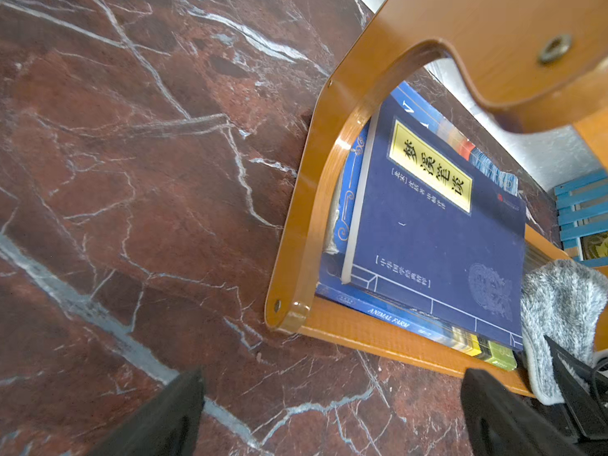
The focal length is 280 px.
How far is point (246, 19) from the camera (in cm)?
22.8
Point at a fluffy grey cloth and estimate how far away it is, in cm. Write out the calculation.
Position in the image: (566, 291)
Edges: (538, 399), (573, 261)
Size in the image = sqrt((573 - 538)^2 + (399 - 261)^2) = 142 px
Real size: about 13.3 cm
Depth = focal length * real size / size in the image = 280 * 13.3 / 142 = 26.2 cm
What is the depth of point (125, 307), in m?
0.13
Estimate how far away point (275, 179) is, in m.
0.20
